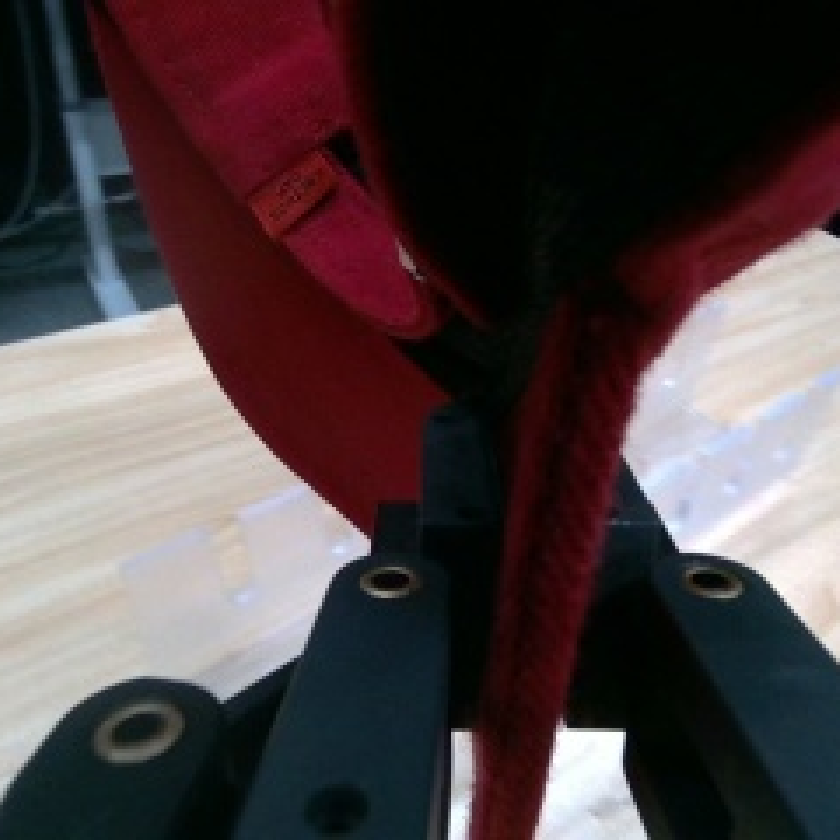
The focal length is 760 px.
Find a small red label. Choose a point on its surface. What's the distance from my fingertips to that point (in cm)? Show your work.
Where the fingertips would meet: pixel (495, 470), depth ≈ 11.4 cm
Small red label: pixel (299, 187), depth ≈ 15.5 cm
Forward = object depth - fingertip depth = 15.5 - 11.4 = 4.1 cm
Right of the fingertips ≈ -3.6 cm
Down from the fingertips ≈ -5.5 cm
Straight-line distance = √(forward² + right² + down²) = √(4.1² + (-3.6)² + (-5.5)²) = 7.7 cm
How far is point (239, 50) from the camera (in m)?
0.146
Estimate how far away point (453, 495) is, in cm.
8.7
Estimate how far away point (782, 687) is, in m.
0.061
